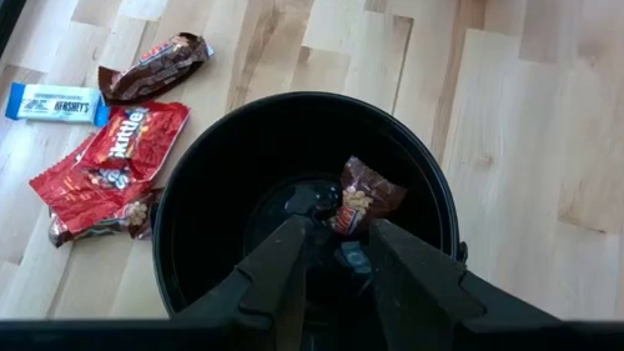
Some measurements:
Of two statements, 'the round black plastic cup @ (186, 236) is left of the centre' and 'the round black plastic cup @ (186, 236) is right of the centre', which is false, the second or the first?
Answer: The second
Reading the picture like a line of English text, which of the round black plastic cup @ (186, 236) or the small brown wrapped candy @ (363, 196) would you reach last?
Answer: The small brown wrapped candy
